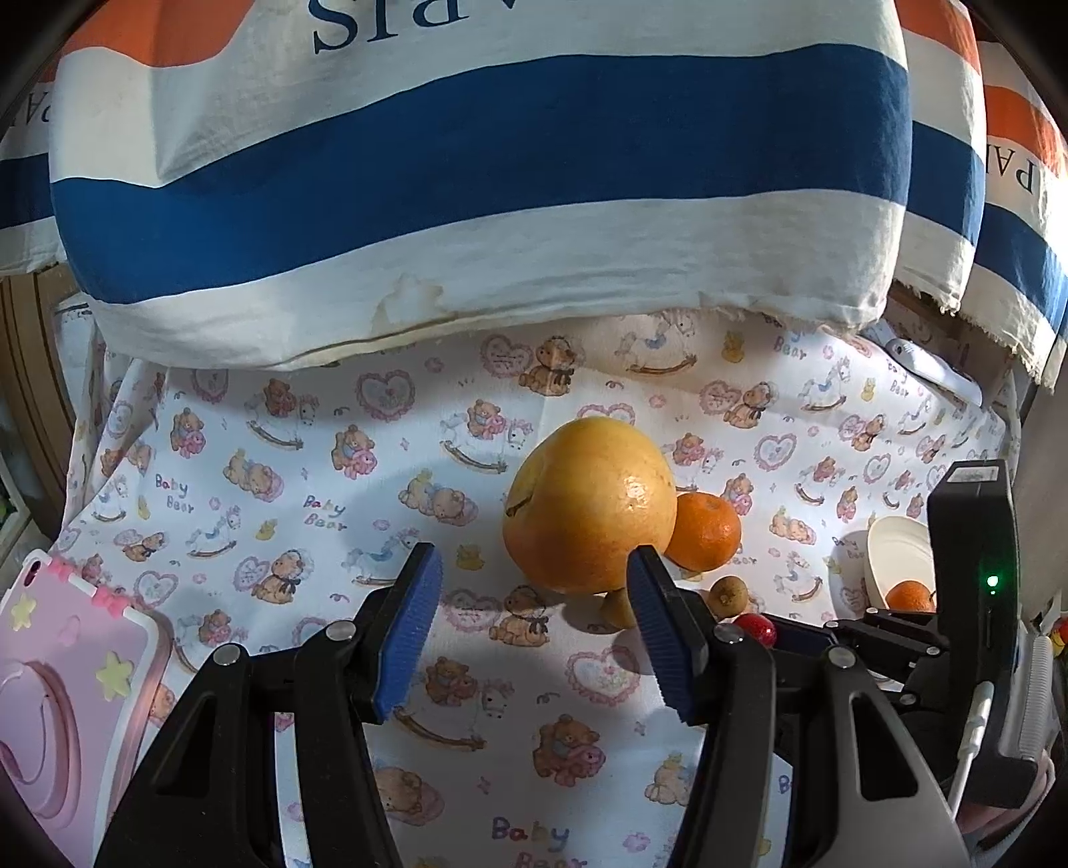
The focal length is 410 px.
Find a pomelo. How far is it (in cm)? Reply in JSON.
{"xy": [588, 505], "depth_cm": 16.1}
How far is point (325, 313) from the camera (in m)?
0.140
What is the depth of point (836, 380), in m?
0.222
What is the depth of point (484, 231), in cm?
13.5
